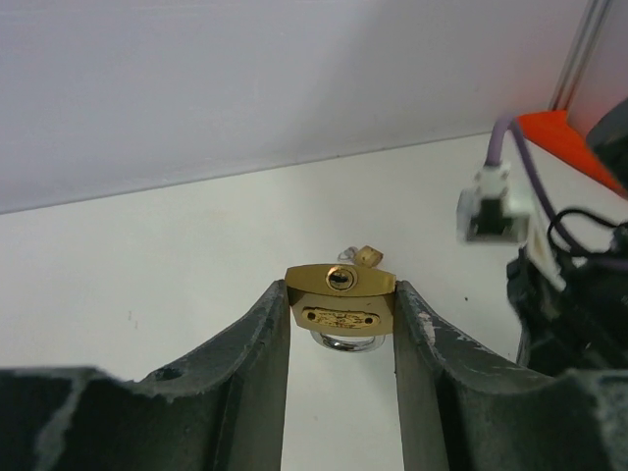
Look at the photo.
[request] What distance is the lock at (339, 307) from the camera at in millimetres? Use a full sentence.
[reply] The camera is separated from the lock at (339, 307) by 138 mm.
[request] Out of pixel (215, 131) and pixel (76, 235), which one is the farther away? Use a full sentence.
[reply] Out of pixel (215, 131) and pixel (76, 235), the one further from the camera is pixel (215, 131).
[request] How distant is pixel (215, 131) from the lock at (339, 307) in millimetres? Use a full sentence.
[reply] The segment joining the lock at (339, 307) and pixel (215, 131) has a length of 576 mm.
[request] How far is pixel (21, 291) from me, looking through this camera in millimetres? Use a full sentence.
[reply] Measured from the camera, pixel (21, 291) is 499 mm away.
[request] How far away from the viewer does pixel (95, 155) sit in millimetres? Use a full sentence.
[reply] Pixel (95, 155) sits 627 mm from the camera.
[request] What is the distance between pixel (21, 291) and pixel (260, 41), measured point to point in millimetres? Use a full sentence.
[reply] distance from pixel (21, 291) to pixel (260, 41) is roughly 431 mm
[request] Identify whichever of pixel (369, 141) and pixel (105, 149) lies farther from the camera. Use a full sentence.
[reply] Comparing how far pixel (369, 141) and pixel (105, 149) are from the camera, the farther is pixel (369, 141).
